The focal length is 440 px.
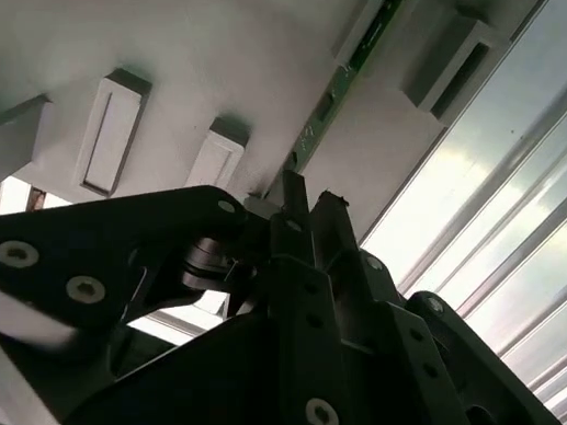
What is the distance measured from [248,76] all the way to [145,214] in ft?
0.349

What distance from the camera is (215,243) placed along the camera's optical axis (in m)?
0.110

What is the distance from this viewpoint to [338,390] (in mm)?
70

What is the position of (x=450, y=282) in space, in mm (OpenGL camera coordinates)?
(92, -39, -240)

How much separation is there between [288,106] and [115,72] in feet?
0.243

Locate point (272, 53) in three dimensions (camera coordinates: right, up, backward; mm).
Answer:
(-5, 65, -180)

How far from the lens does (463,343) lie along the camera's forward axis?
10.9 centimetres

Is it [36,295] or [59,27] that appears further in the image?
[59,27]

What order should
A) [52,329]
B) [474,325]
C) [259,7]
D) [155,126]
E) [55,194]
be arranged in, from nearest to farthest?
[52,329] → [259,7] → [155,126] → [55,194] → [474,325]

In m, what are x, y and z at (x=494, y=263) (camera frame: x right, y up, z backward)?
(0.113, -0.027, -0.232)

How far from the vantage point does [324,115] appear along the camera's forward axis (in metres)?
0.175

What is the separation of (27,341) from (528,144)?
0.684ft

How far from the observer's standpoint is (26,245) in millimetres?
73

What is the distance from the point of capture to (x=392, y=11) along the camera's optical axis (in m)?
0.148

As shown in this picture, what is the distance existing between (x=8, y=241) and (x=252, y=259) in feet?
0.190

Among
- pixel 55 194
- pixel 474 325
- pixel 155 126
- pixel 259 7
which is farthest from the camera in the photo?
pixel 474 325

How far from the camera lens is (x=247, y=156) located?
20.2cm

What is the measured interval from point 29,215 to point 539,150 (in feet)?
0.678

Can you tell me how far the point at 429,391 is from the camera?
0.250 feet

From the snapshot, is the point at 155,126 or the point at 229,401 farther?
the point at 155,126

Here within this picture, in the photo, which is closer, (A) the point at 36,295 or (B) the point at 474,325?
(A) the point at 36,295

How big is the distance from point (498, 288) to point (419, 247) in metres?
0.054

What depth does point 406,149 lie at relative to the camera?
7.82 inches
